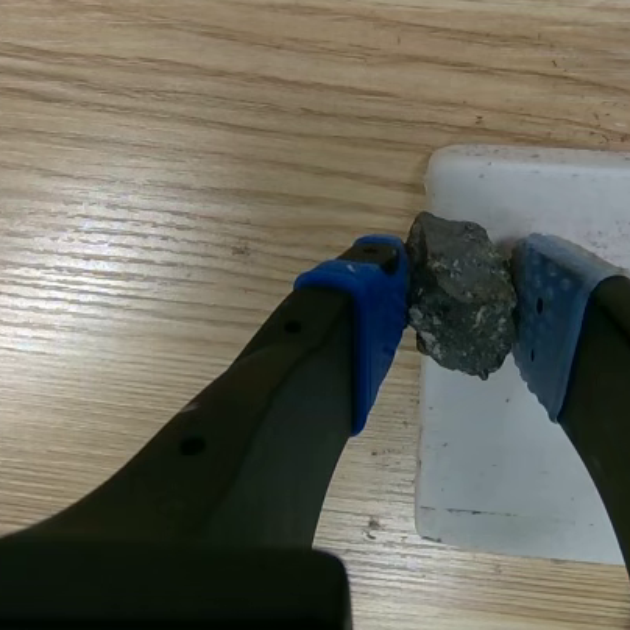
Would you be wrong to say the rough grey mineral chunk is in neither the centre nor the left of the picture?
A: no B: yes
A

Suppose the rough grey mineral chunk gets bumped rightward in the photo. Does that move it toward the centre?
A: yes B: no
B

